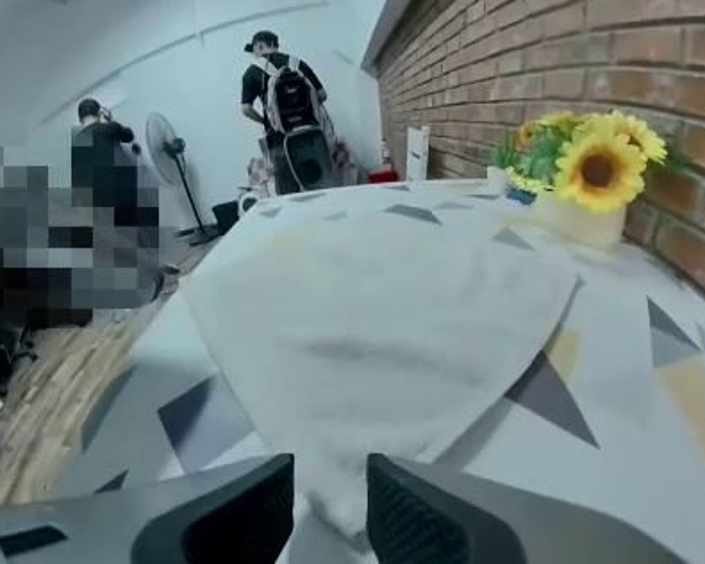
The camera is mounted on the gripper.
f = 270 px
From the camera, how far is the spot at pixel (170, 543)?
[A] 22 mm
[B] 95 mm
[C] 58 mm
[D] 36 mm
[D] 36 mm
Can you tell me which is farther away, the spot at pixel (448, 132) or the spot at pixel (443, 525)?
[A] the spot at pixel (448, 132)
[B] the spot at pixel (443, 525)
[A] the spot at pixel (448, 132)
How far away from the viewer does the spot at pixel (216, 222) sit?
[A] 2967 mm
[B] 5279 mm
[C] 1668 mm
[A] 2967 mm
In this picture, how far from the camera is the spot at pixel (507, 309)?
[A] 195 mm
[B] 325 mm
[A] 195 mm
How far back from the lens is the spot at pixel (575, 250)?
[A] 75 mm
[B] 144 mm
[C] 39 mm
[D] 279 mm
[D] 279 mm
